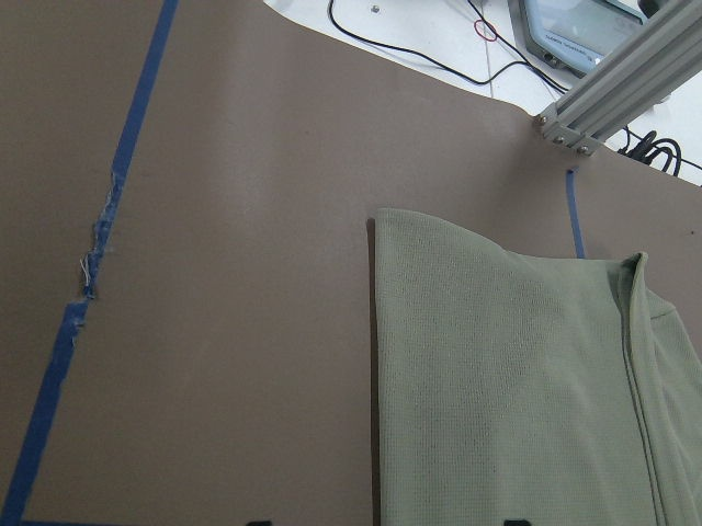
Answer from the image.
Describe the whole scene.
A grey-green cloth lies on a smooth brown surface, with a fold along its right side. Strips of blue tape are stuck to the surface, and the long one on the left is torn in places. At the top right, a metal post stands at the edge of the surface, with black cables and a grey device on a white area beyond it.
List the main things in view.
Cloth, brown surface, blue tape, metal post, black cables, grey device
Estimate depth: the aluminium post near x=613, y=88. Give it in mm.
463mm.
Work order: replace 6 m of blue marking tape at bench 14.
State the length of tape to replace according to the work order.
6 m
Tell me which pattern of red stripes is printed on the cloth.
The cloth has no red stripes; it is a plain grey-green.
